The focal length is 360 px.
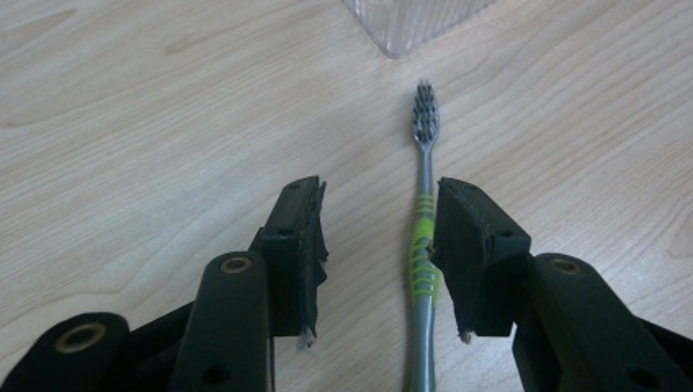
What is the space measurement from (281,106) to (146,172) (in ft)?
0.249

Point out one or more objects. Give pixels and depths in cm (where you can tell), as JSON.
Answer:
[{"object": "toothbrush", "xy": [424, 234], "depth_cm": 15.8}, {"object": "clear container", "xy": [409, 25]}]

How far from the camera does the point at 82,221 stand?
0.564ft

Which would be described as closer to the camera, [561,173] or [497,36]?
[561,173]

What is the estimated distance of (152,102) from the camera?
18.8cm

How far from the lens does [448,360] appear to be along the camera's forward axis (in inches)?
6.06

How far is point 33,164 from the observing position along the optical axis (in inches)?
7.08

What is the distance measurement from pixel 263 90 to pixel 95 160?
0.093 m

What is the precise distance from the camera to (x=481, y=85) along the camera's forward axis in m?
0.187

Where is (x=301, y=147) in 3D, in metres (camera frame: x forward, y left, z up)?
(0.180, 0.023, 0.025)

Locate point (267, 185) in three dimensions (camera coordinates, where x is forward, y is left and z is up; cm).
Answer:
(17.5, 3.9, 0.5)

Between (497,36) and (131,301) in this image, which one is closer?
(131,301)

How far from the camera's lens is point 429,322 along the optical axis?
0.151 metres

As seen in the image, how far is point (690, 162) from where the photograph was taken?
0.175m

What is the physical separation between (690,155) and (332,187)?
0.179m

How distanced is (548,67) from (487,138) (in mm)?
55

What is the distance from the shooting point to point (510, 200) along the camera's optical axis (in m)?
0.172
